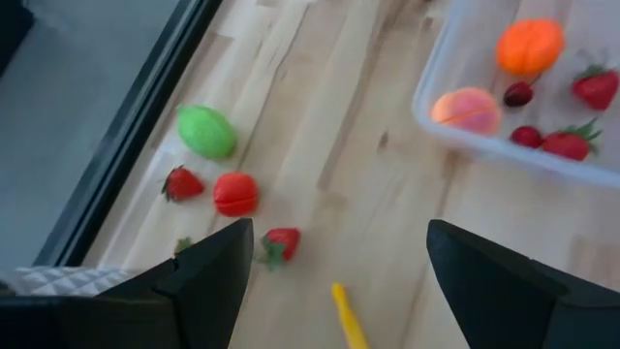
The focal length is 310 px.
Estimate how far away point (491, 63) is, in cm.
31.1
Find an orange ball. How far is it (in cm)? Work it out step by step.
Position in the image: (530, 44)
Opposite edges: (530, 18), (530, 75)
Apparent size = 75 - 18 = 57 px
Real size ≈ 5.1 cm
Distance = focal length · real size / apparent size = 310 · 5.1 / 57 = 27.7 cm
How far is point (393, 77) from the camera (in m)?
0.333
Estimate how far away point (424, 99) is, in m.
0.275
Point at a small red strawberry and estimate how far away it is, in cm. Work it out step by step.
Position in the image: (281, 238)
Opposite edges: (279, 228), (279, 265)
Apparent size = 265 - 228 = 37 px
Real size ≈ 3.4 cm
Distance = focal length · real size / apparent size = 310 · 3.4 / 37 = 28.5 cm
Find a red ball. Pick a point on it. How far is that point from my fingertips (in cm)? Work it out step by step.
Where the fingertips would meet: pixel (341, 232), depth ≈ 11.0 cm
Red ball: pixel (235, 189), depth ≈ 29.8 cm
Forward = object depth - fingertip depth = 29.8 - 11.0 = 18.8 cm
Right of the fingertips ≈ -8.3 cm
Down from the fingertips ≈ -0.8 cm
Total distance = √(forward² + right² + down²) = √(18.8² + (-8.3)² + (-0.8)²) = 20.6 cm
